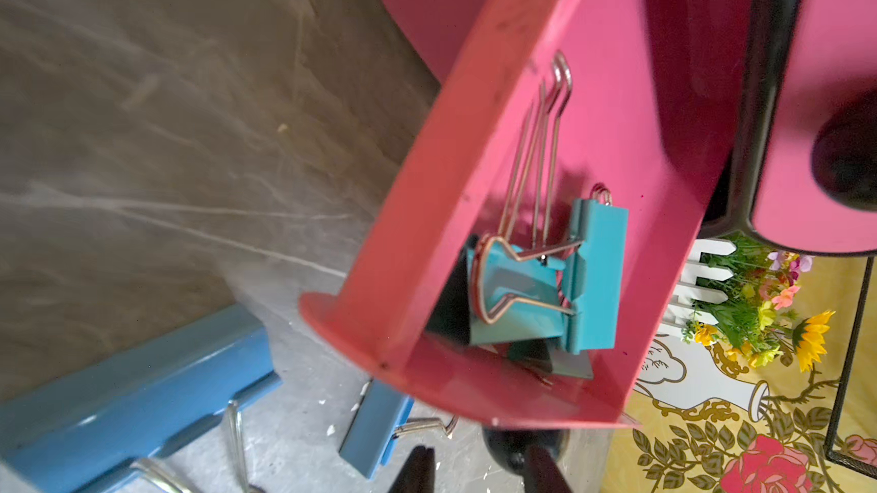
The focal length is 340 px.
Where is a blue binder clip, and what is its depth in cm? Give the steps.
Position in the image: (130, 408)
Edges: (115, 355), (160, 457)
Span in pixels = sqrt((160 - 115)**2 + (457 - 355)**2) = 111 px
True span ~ 2.8 cm
Depth = focal length * true span / span in pixels = 340 * 2.8 / 111 = 8.6 cm
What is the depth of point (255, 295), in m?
0.115
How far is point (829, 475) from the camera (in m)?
0.513
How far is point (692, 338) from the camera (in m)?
0.472
